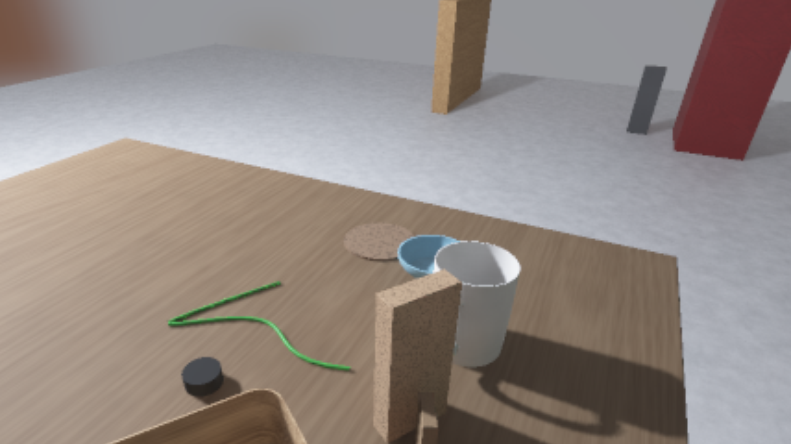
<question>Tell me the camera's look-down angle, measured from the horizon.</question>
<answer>28 degrees.</answer>
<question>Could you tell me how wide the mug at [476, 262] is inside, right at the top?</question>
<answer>0.080 m.</answer>
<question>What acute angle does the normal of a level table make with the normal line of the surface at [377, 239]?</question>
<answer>0 degrees.</answer>
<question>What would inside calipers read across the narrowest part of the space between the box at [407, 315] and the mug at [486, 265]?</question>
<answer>0.021 m.</answer>
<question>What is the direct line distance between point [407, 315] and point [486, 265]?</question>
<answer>0.195 m.</answer>
